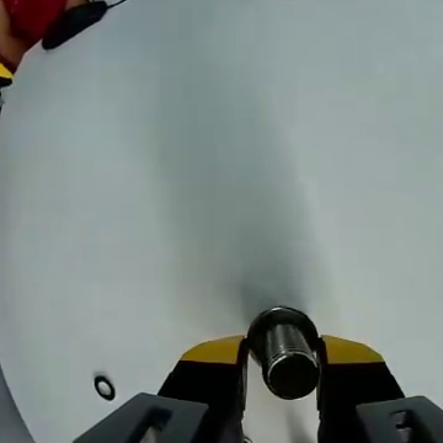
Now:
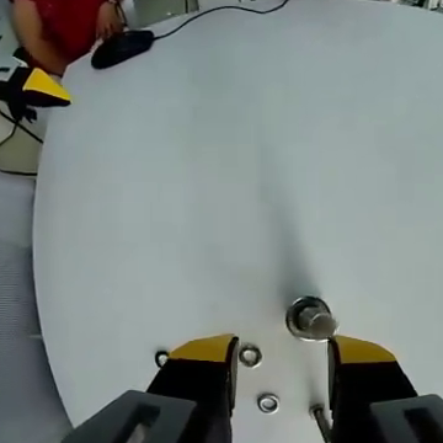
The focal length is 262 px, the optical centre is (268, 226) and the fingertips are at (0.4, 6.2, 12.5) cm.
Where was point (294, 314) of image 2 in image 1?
[264, 332]
